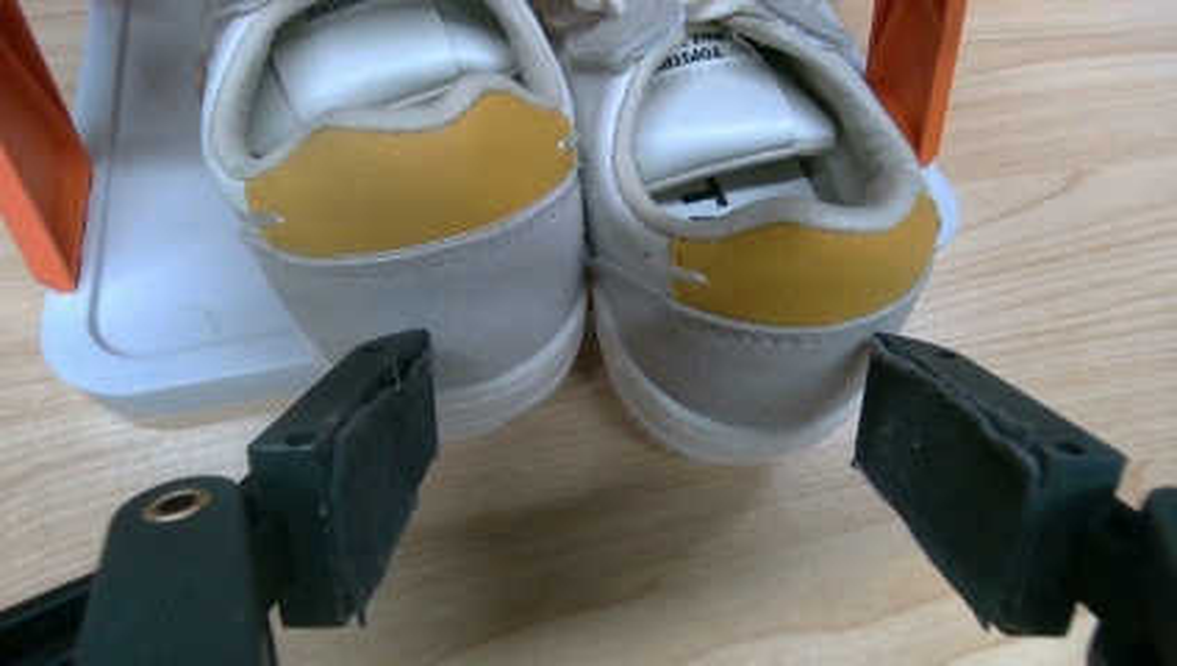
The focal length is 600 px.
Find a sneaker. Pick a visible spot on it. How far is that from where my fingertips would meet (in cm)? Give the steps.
Where the fingertips would meet: pixel (640, 373), depth ≈ 11.4 cm
Sneaker: pixel (390, 145), depth ≈ 6.7 cm
Forward = object depth - fingertip depth = 6.7 - 11.4 = -4.7 cm
Right of the fingertips ≈ -3.2 cm
Down from the fingertips ≈ -2.8 cm
Straight-line distance = √(forward² + right² + down²) = √((-4.7)² + (-3.2)² + (-2.8)²) = 6.3 cm
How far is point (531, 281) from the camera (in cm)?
9.0
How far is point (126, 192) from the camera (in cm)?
15.5
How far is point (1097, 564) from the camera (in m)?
0.06
